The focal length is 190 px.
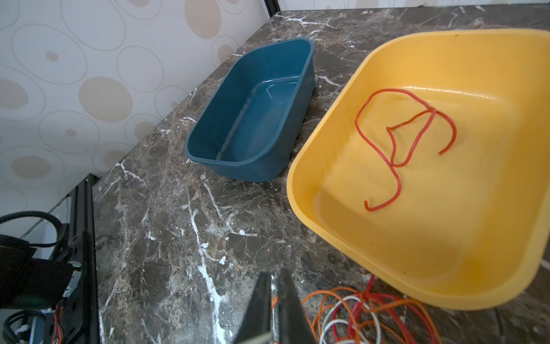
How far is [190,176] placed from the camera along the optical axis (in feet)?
1.17

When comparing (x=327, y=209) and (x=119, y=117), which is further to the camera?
(x=119, y=117)

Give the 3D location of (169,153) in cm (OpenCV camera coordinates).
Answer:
(-23.6, -3.5, 42.7)

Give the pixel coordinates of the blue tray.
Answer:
(238,162)

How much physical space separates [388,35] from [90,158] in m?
0.75

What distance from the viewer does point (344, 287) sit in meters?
0.18

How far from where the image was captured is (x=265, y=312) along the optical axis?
0.224ft

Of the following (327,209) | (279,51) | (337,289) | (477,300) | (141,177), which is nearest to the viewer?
(477,300)

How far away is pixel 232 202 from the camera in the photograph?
28.7cm

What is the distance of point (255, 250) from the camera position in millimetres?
235

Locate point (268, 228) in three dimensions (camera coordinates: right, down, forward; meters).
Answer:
(-0.009, 0.069, 0.243)

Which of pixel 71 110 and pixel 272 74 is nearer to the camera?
pixel 272 74

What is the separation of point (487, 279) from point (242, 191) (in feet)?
0.82

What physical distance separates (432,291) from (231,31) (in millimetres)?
721

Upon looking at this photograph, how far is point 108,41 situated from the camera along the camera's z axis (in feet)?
1.46

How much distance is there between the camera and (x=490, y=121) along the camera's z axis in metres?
0.20

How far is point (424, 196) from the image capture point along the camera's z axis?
0.19 metres

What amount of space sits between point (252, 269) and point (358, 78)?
0.800ft
